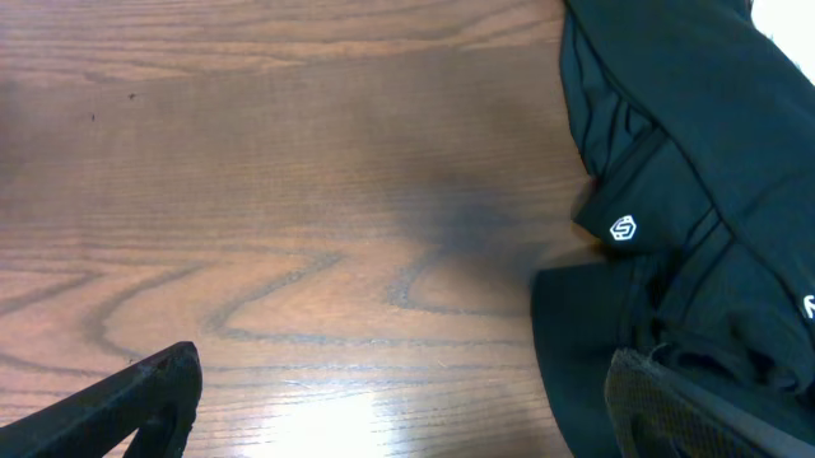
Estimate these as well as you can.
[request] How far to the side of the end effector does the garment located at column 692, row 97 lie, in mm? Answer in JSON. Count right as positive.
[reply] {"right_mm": 196}
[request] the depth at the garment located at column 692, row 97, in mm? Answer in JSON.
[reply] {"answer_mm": 281}
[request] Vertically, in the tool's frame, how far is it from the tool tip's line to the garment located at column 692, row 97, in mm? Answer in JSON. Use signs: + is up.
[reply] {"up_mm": 36}
